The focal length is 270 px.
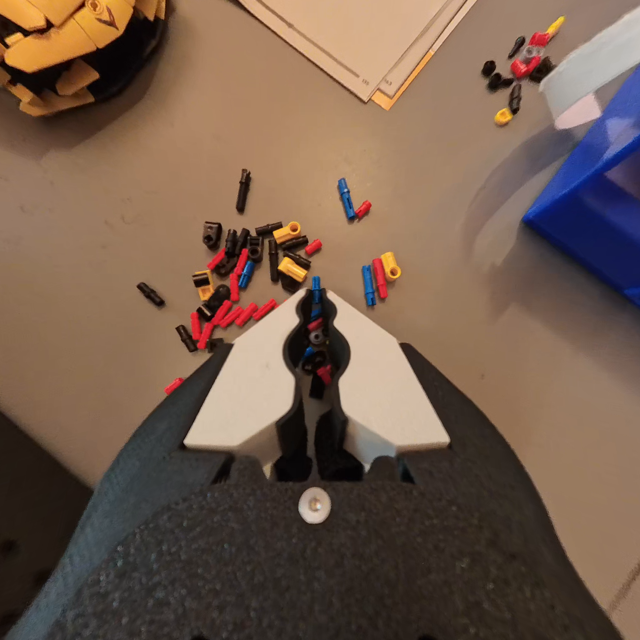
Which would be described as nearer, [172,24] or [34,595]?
[34,595]

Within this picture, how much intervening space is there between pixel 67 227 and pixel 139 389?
104 mm

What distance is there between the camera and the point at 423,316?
0.527 feet

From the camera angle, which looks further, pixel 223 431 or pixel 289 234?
pixel 289 234

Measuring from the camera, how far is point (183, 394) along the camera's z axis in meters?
0.077

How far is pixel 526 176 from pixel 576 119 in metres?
0.031

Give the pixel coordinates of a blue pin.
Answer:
(315, 283)

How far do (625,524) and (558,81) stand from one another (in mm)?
235

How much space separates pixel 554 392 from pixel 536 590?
161mm

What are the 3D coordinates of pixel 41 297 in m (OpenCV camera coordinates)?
(-0.159, -0.013, 0.154)

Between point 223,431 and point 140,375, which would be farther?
point 140,375

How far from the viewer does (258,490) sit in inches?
2.04

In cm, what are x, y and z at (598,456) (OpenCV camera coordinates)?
(16.4, 8.0, 15.8)

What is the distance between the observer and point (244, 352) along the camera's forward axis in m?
0.092

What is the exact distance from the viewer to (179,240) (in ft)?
0.521

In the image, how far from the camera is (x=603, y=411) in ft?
0.525

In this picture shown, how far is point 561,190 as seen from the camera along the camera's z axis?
0.405ft

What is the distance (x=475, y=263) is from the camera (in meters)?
0.163
